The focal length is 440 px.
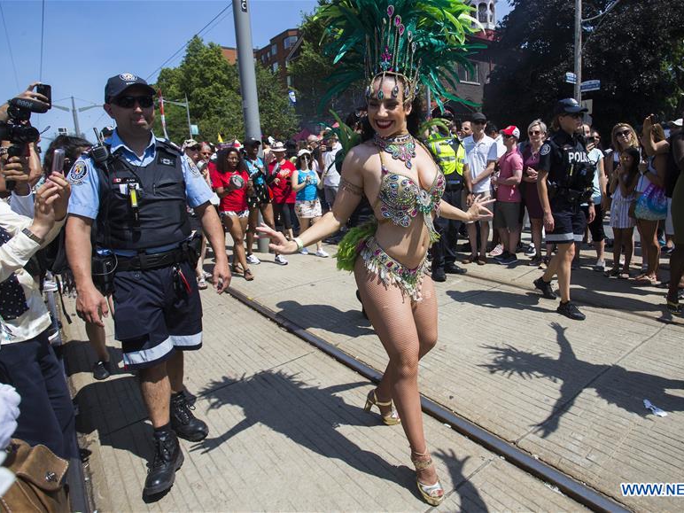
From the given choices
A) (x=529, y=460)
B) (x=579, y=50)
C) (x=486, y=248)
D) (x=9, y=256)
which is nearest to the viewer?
(x=9, y=256)

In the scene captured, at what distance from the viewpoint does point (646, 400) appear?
2968 mm

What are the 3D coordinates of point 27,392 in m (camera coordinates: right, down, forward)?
(-1.56, 0.67, 2.28)

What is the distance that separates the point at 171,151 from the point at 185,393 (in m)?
1.77

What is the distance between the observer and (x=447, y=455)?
265 cm

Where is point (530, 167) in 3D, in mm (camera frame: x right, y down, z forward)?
(2807, -1333, 6510)

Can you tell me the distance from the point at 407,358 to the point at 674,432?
1.83 metres

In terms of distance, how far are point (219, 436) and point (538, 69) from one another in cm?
2468

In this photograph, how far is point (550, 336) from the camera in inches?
160

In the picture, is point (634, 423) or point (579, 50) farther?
point (579, 50)

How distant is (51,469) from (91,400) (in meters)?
2.58

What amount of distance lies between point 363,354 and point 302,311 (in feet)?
4.67

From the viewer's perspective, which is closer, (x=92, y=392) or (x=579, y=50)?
(x=92, y=392)

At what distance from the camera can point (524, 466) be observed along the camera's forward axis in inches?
98.3

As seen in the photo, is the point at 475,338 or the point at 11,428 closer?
the point at 11,428

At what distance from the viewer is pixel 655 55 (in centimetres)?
1918

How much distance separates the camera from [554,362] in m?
3.57

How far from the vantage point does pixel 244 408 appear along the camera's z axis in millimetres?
3350

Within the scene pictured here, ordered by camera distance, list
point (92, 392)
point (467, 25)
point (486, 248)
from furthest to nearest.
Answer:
point (486, 248)
point (92, 392)
point (467, 25)

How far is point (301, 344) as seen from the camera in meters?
4.38

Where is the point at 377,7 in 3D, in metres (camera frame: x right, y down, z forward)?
(0.22, -1.48, 2.64)

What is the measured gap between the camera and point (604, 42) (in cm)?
1975

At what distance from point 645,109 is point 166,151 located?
2426cm
